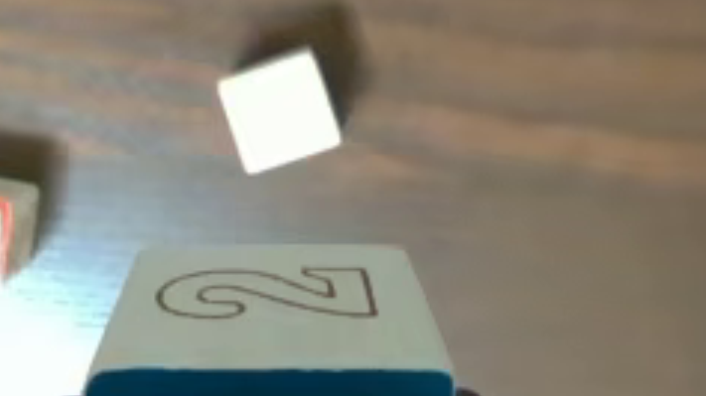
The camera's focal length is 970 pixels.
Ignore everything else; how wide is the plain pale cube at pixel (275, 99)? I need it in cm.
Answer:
3.1 centimetres wide.
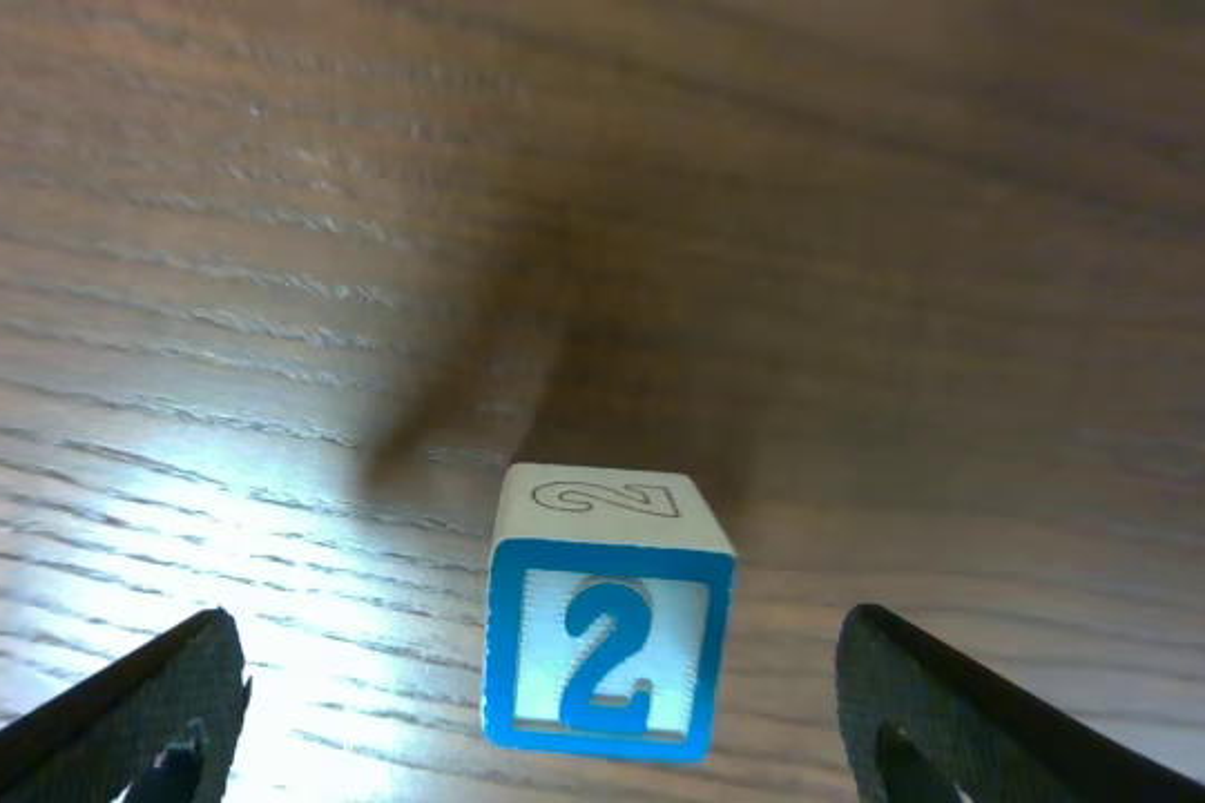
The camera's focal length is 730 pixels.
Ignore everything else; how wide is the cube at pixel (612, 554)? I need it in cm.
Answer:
2.9 centimetres wide.
